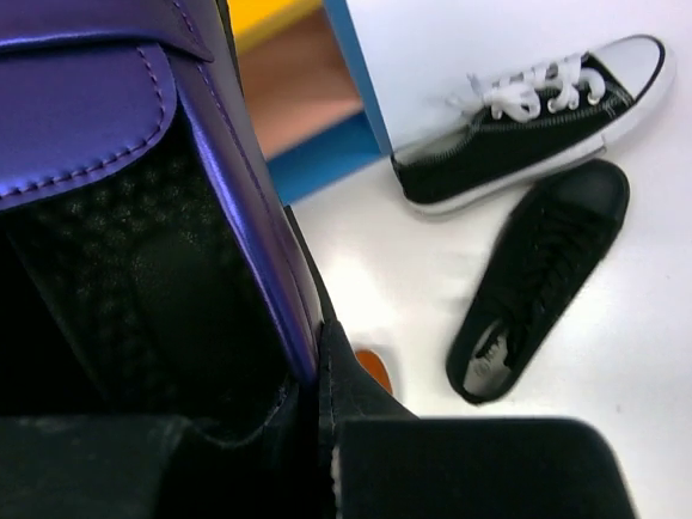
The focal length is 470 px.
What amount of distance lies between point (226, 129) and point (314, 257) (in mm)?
409

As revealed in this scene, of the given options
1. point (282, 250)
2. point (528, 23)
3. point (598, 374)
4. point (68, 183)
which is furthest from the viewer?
point (528, 23)

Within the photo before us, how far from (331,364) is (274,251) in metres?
0.03

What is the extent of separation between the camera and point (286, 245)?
110mm

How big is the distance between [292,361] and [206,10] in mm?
85

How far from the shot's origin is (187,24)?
102 millimetres

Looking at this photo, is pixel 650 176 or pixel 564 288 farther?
pixel 650 176

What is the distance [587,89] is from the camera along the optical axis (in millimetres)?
403

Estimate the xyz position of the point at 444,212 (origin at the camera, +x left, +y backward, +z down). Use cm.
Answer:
(-9.2, -45.1, -4.5)

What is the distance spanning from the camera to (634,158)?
17.74 inches

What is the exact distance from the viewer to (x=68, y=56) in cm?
8.2

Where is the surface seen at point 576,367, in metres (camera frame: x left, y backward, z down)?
(-0.215, -0.442, 0.101)

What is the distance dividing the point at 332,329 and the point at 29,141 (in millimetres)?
83

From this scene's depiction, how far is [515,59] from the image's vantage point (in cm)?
48.5

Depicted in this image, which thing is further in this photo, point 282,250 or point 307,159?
point 307,159

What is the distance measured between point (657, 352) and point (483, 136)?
0.824 feet

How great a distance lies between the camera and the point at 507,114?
41.1 centimetres

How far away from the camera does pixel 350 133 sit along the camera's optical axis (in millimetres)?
505

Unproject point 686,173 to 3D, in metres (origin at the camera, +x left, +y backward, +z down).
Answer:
(-0.313, -0.440, -0.079)

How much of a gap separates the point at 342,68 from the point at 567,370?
0.34 m

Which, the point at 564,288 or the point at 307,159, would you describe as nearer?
the point at 564,288

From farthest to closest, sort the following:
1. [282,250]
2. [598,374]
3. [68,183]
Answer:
[598,374] > [282,250] > [68,183]

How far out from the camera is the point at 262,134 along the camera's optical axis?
378 millimetres
